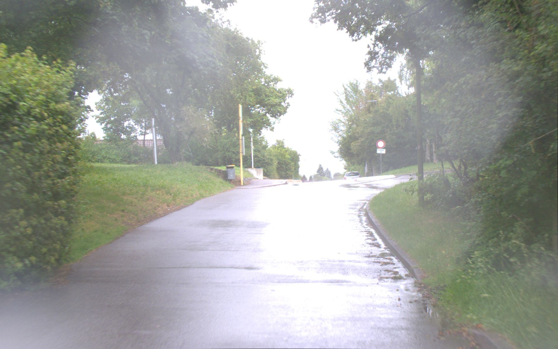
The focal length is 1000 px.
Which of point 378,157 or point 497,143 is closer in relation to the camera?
point 497,143

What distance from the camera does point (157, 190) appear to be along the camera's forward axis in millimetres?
27903

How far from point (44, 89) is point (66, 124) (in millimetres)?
502

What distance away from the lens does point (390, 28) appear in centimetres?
1957

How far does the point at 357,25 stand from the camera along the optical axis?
1898 centimetres

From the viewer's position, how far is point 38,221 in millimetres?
10613

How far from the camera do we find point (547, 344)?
686cm

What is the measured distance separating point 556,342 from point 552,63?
3.95 meters

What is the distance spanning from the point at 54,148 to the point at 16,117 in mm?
1074

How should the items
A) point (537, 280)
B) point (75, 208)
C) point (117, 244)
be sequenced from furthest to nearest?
point (117, 244)
point (75, 208)
point (537, 280)

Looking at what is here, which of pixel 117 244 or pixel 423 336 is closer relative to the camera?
pixel 423 336

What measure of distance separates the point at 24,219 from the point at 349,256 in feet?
20.6

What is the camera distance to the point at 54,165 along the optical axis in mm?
10777

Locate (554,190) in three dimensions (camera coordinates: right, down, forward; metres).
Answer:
(2.77, 0.19, 9.96)

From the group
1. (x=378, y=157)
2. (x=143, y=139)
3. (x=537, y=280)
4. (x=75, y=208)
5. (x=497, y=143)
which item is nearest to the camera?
(x=537, y=280)

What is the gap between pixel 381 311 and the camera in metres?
9.80

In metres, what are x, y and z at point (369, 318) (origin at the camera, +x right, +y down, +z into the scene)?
(0.87, 1.37, 9.35)

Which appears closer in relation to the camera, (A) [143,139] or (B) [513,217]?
(B) [513,217]

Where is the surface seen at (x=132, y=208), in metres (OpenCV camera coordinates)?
(-3.37, 0.88, 23.14)

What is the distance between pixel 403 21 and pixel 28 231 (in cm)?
1188

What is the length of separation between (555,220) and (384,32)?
9.50 metres

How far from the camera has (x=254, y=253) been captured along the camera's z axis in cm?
1516

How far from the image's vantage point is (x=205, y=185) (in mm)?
33580
